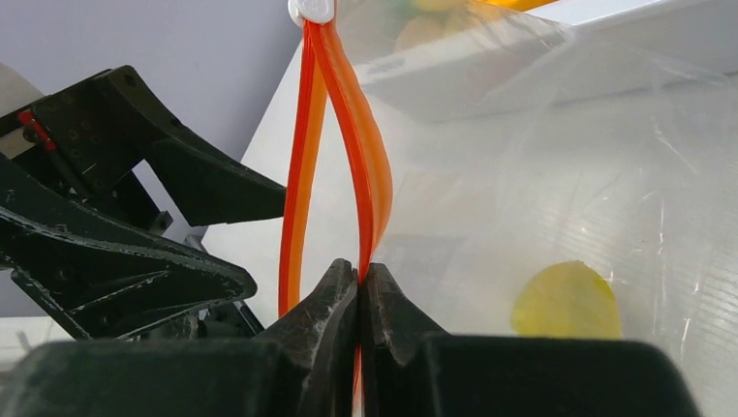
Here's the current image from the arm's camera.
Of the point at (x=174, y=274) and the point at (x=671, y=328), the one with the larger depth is the point at (x=671, y=328).
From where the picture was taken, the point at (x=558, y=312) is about 0.316 meters away.
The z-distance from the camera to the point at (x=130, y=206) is 0.242 meters.
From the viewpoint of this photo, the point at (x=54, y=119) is 0.197 meters away.
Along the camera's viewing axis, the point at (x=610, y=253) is 0.320 meters out.
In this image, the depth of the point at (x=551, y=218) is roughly 0.358 meters.
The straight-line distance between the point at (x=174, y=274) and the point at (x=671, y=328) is 0.313 meters.
